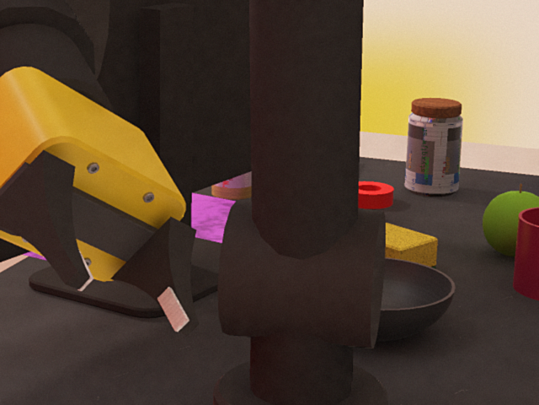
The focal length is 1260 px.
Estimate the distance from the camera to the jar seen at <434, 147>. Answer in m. 1.62 meters
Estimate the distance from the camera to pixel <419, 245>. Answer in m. 1.32 meters
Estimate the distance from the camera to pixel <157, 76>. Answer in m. 1.22 meters
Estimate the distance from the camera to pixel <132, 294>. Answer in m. 1.23 meters
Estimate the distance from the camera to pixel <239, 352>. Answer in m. 1.12 meters
